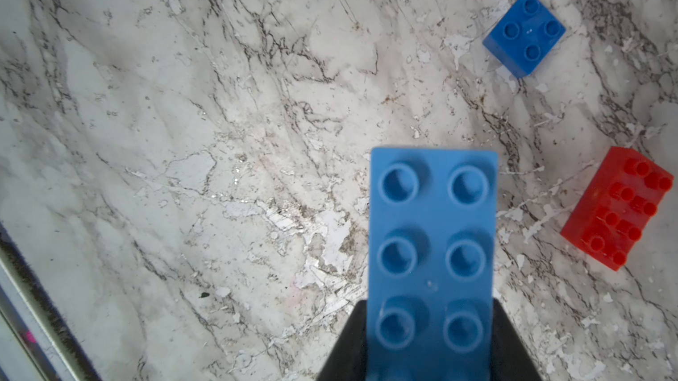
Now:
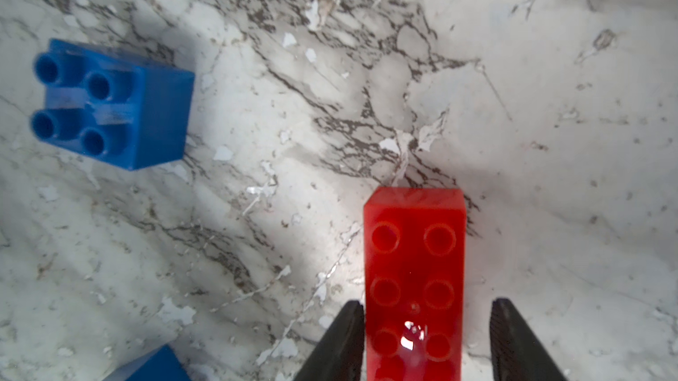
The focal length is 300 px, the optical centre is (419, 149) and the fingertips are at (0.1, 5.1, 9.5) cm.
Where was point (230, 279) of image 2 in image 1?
[506, 159]
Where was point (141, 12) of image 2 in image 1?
out of view
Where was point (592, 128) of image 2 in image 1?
out of view
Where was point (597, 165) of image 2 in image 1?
out of view
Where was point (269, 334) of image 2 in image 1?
[511, 201]
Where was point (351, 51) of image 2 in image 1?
[636, 71]
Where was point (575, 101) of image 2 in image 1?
out of view
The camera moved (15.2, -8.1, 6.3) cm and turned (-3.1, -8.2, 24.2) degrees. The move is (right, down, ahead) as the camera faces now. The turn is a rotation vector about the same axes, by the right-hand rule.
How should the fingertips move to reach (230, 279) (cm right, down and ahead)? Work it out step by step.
Same point in image 1: (506, 159)
Lens distortion: small
Without the rotation = (506, 159) rotated by (3.1, 8.2, -24.2) degrees = (547, 95)
Shift in x = 547 - 230 = 317 px
Pixels from centre = 547 - 419 = 128 px
Depth = (focal length * move right - pixels from centre * move ahead) / shift = (300 * 15.2 - 128 * 6.3) / 317 = (4560 - 806.4) / 317 = 3753.6 / 317 = 11.8 cm
Right of the camera ≈ -7.4 cm
Down from the camera ≈ 4.8 cm
From the fingertips = (right, down, depth) - fingertips = (-7.4, 4.8, 11.8) - (0.1, 5.1, 9.5) = (-7.5, -0.3, 2.3) cm
Between the fingers? no
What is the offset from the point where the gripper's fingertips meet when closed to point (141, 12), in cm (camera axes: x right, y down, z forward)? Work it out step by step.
Same point in image 1: out of view, so can't triangulate
Depth ≈ 10.7 cm
Right of the camera ≈ -9.9 cm
Down from the camera ≈ -4.6 cm
From the fingertips = (right, down, depth) - fingertips = (-9.9, -4.6, 10.7) - (0.1, 5.1, 9.5) = (-10.0, -9.7, 1.2) cm
Between the fingers? no
